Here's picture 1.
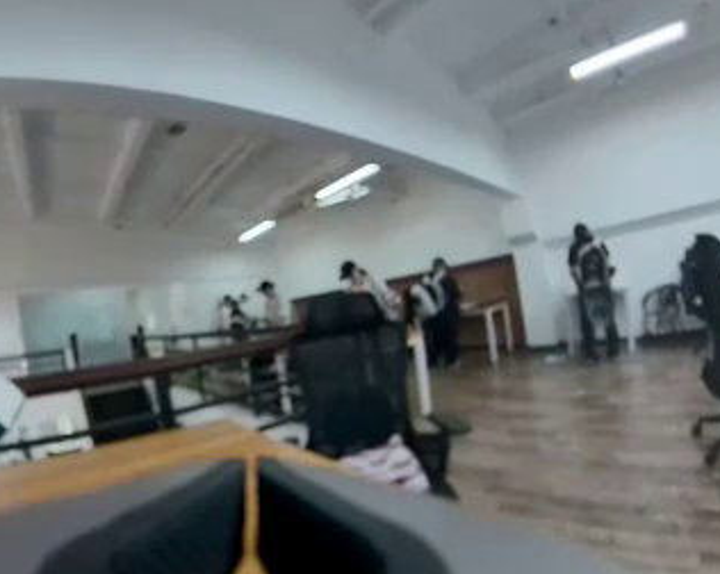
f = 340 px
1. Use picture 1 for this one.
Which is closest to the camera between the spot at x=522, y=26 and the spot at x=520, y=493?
The spot at x=520, y=493 is closer to the camera.
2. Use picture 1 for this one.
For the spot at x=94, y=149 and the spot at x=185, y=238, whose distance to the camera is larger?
That's the spot at x=185, y=238.
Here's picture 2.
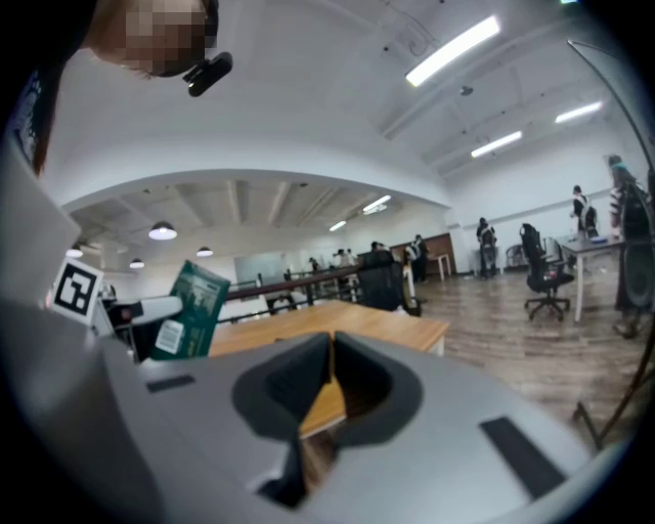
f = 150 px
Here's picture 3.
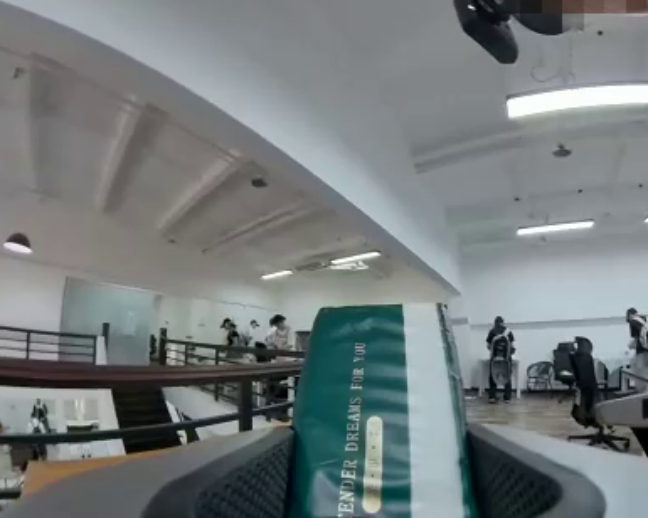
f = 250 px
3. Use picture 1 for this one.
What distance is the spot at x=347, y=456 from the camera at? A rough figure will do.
Roughly 1.3 m.
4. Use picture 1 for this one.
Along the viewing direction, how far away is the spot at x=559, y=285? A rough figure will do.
Close to 4.8 m.
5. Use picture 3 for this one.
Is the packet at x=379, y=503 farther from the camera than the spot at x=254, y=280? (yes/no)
No.
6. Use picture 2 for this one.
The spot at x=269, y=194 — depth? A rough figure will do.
Somewhere near 4.9 m.
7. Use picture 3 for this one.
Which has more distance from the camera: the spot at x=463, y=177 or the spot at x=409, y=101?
I think the spot at x=463, y=177.
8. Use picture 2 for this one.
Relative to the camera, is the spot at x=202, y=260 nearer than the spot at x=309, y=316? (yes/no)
No.
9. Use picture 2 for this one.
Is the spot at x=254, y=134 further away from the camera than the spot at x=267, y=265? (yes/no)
No.
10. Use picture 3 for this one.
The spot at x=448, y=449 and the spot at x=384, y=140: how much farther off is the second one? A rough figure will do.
2.6 m.
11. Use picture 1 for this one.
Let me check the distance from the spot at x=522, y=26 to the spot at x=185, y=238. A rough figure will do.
I get 6.0 m.
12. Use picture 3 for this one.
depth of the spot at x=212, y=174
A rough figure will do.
About 4.2 m.
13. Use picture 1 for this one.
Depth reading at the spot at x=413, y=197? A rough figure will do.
Its depth is about 6.1 m.
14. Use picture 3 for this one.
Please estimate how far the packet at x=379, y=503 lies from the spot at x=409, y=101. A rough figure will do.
Looks like 3.3 m.
